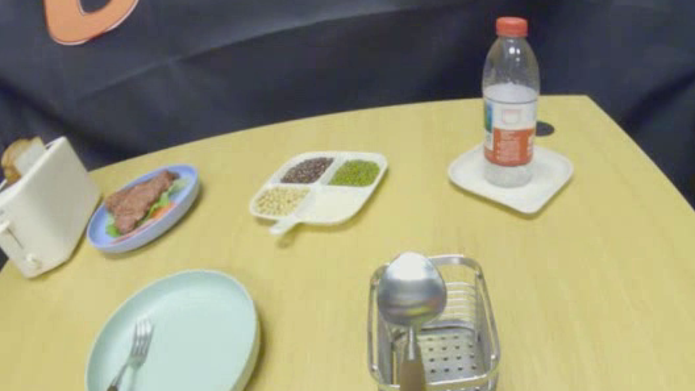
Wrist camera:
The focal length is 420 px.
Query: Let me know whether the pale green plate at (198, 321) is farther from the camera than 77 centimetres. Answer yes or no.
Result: No.
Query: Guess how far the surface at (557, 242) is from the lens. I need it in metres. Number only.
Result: 0.390
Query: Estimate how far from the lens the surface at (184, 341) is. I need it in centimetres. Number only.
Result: 38.1
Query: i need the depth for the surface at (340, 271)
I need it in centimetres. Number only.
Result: 42.8
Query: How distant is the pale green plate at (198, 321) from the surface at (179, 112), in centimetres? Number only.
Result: 72.1
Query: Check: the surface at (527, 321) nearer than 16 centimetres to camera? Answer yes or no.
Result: No.
